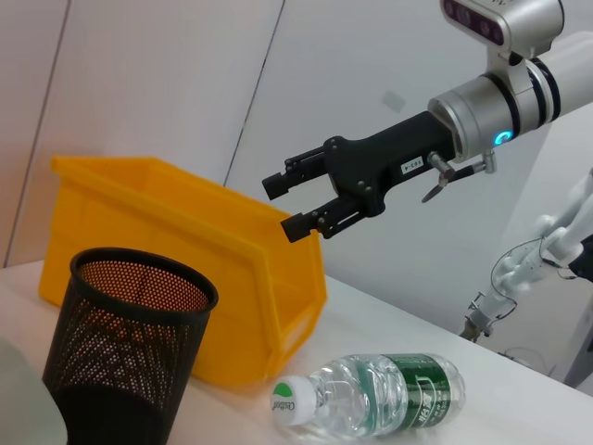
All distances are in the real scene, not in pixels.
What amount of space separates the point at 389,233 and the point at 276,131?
0.223 metres

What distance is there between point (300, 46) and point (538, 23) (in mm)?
479

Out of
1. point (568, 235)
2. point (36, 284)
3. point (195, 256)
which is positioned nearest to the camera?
point (195, 256)

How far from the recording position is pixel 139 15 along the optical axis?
1.754 ft

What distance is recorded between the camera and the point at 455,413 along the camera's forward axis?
18.02 inches

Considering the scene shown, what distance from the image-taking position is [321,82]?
2.645 ft

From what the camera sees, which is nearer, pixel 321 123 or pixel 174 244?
pixel 174 244

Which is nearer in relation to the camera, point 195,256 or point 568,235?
point 195,256

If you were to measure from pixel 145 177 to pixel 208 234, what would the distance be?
180 mm

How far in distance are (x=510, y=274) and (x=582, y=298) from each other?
408mm

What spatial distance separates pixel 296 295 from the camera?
52.0 centimetres

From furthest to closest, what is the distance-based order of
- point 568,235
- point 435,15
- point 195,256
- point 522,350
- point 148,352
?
point 522,350 > point 568,235 > point 435,15 > point 195,256 > point 148,352

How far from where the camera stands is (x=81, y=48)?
48.3 cm

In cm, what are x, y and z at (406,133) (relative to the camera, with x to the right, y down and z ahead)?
(8.8, -6.9, 42.9)

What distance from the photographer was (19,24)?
41.9cm

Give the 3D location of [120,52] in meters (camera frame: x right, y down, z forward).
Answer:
(-0.157, -0.161, 0.530)

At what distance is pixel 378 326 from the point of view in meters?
0.680

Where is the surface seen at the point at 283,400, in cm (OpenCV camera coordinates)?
(-0.4, 11.8, 38.3)

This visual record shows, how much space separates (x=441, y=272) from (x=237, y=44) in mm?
412

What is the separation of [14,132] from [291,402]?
0.992ft

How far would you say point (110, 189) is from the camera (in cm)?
42.1

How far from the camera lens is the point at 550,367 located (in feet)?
6.898
